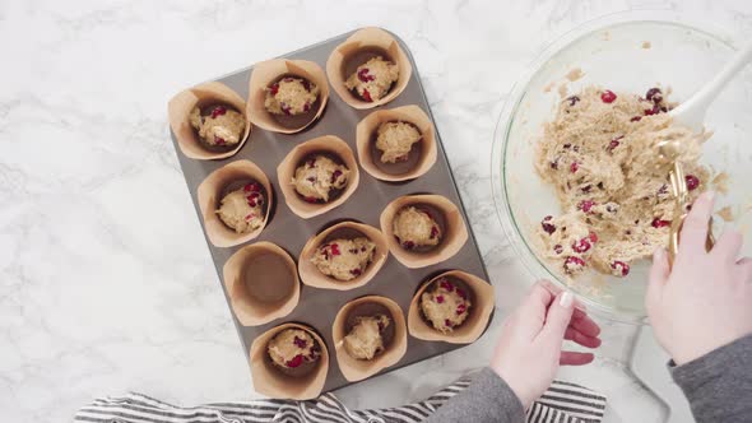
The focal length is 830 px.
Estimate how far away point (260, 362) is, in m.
0.947
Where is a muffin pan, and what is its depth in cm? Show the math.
Position in the image: (349, 209)
Endpoints: (283, 56), (388, 370)
Apparent size = sqrt((388 - 283)^2 + (370 - 56)^2) = 331 px
True size: about 38.0 cm
Depth = focal length * true size / apparent size = 830 * 38.0 / 331 = 95.3 cm
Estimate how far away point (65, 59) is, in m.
1.052
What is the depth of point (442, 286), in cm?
95.3
